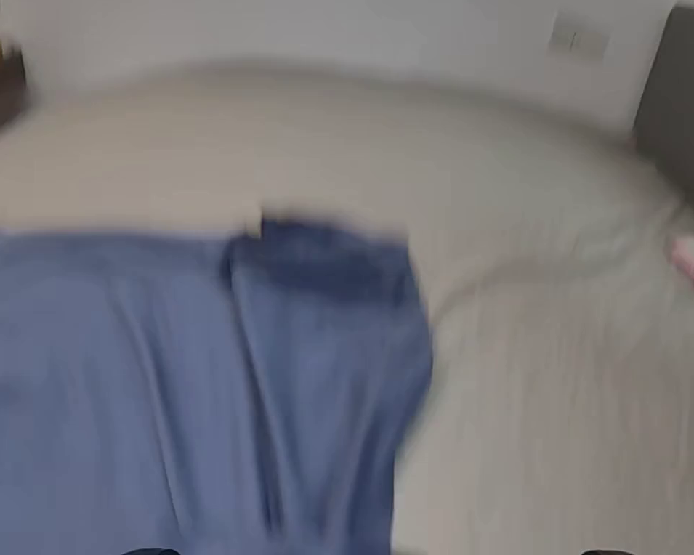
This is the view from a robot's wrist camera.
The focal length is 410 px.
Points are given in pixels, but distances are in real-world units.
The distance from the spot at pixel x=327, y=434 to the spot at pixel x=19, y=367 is 315 millimeters.
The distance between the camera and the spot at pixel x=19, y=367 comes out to 320 millimeters.
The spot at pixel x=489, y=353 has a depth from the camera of 354 millimeters.
